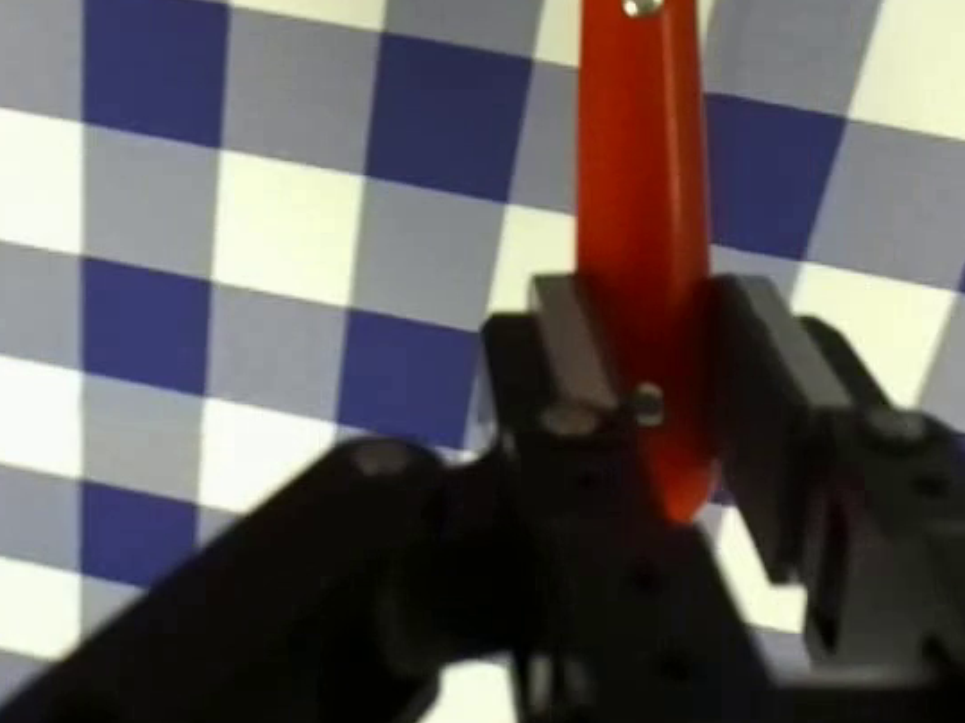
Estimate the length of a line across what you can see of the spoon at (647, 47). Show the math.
True size ≈ 1.5 cm
Endpoints: (579, 47), (700, 47)
Size in the image = 700 − 579 = 121 px
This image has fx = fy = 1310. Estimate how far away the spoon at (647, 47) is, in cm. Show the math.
Depth = focal length × true size ÷ size in the image = 1310 × 1.5 ÷ 121 = 16.2 cm
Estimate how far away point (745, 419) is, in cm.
14.7
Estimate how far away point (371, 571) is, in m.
0.10
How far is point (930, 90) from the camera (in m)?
0.33
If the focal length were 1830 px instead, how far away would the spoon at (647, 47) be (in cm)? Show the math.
Depth = focal length × true size ÷ size in the image = 1830 × 1.5 ÷ 121 = 22.7 cm
